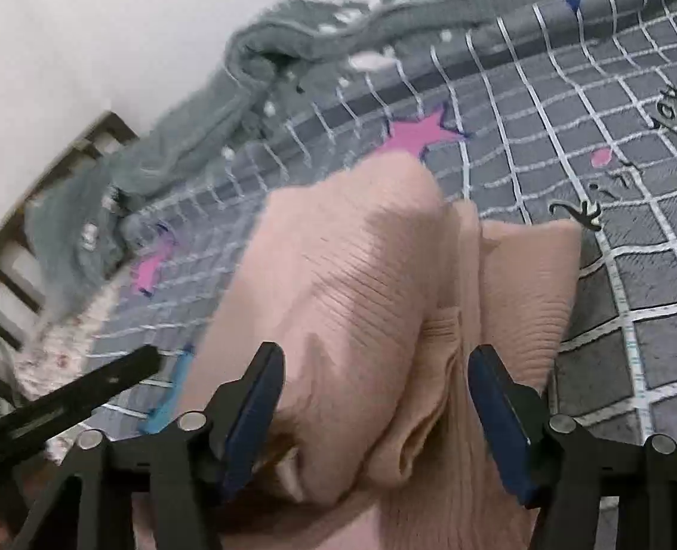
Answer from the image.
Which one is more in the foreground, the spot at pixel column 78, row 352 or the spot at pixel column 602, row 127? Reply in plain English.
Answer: It looks like the spot at pixel column 602, row 127 is nearer.
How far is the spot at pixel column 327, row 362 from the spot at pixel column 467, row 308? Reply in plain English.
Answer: I'd say 6.2 cm.
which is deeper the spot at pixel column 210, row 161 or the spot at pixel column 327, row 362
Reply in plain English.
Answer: It's the spot at pixel column 210, row 161.
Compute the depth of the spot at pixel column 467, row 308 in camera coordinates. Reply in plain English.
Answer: That's 14.5 cm.
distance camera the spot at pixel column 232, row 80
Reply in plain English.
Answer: About 53.0 cm from the camera.
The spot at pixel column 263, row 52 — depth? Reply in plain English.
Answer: Maybe 45.9 cm.
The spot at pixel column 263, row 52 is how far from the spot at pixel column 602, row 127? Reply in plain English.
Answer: I'd say 45.3 cm.
